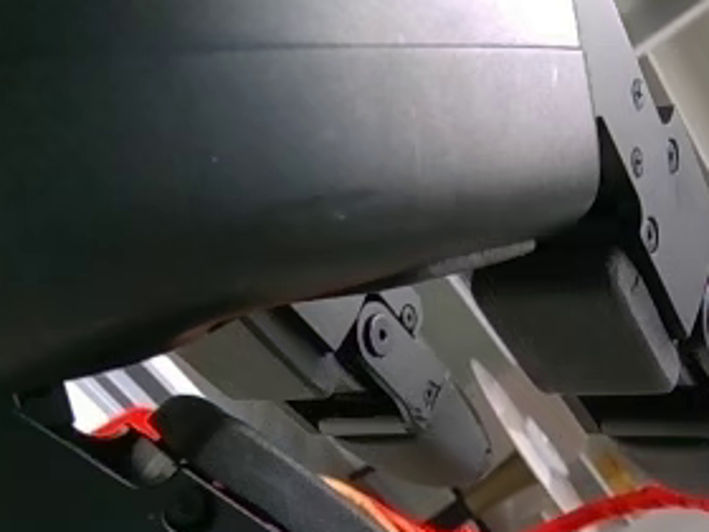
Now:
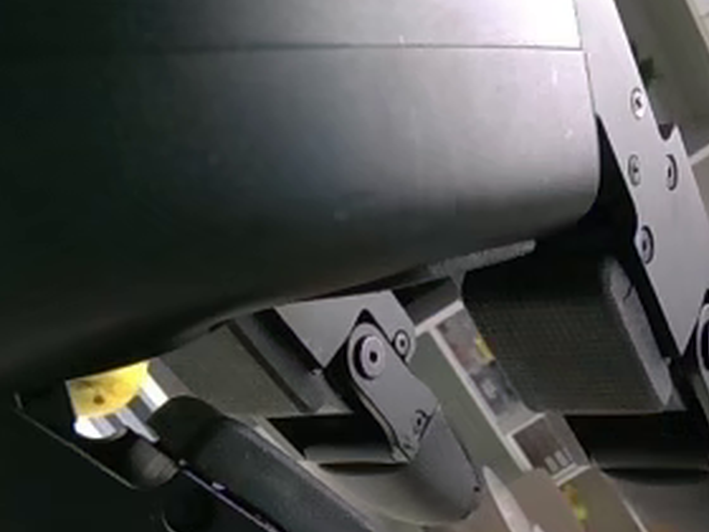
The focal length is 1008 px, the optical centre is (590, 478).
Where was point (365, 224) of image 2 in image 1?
on the gripper
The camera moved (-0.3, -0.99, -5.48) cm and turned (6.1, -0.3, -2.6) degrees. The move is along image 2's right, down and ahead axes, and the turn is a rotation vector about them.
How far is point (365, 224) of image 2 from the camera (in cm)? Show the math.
Same point in image 1: it moves with the camera, so can't triangulate
Depth ≈ 6.9 cm
